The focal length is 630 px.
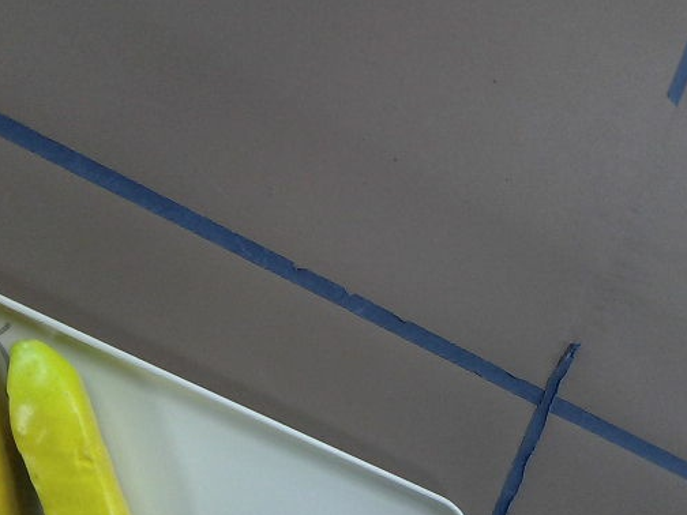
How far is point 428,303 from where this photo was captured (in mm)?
349

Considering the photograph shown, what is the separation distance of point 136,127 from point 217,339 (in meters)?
0.113

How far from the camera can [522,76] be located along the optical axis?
1.223 ft

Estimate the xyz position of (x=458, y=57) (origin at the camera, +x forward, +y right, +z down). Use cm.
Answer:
(36.4, 6.6, -11.3)

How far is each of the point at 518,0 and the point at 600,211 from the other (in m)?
0.134

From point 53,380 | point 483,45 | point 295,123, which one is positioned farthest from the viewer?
point 483,45

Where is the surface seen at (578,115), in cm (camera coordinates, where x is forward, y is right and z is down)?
(38.0, 14.1, -8.5)

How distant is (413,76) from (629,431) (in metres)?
0.246

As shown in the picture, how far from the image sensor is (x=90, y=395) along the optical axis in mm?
305

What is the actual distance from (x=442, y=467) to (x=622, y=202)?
0.634 ft

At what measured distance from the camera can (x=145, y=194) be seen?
31.9 centimetres

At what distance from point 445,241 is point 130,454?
197 millimetres

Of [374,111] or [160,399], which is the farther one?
[374,111]

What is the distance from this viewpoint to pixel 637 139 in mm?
389

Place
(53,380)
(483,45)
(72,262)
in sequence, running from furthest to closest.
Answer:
(483,45), (72,262), (53,380)

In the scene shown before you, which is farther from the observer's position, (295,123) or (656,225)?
(656,225)

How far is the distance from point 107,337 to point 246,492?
4.08 inches

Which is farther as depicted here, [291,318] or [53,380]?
[291,318]

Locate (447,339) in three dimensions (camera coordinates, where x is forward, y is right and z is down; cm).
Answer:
(35.0, 5.8, 4.6)

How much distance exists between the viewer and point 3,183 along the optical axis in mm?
304

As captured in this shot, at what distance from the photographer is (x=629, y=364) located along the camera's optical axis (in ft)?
1.236

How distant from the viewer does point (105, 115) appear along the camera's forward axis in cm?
31.7

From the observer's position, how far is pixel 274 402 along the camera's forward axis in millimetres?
325
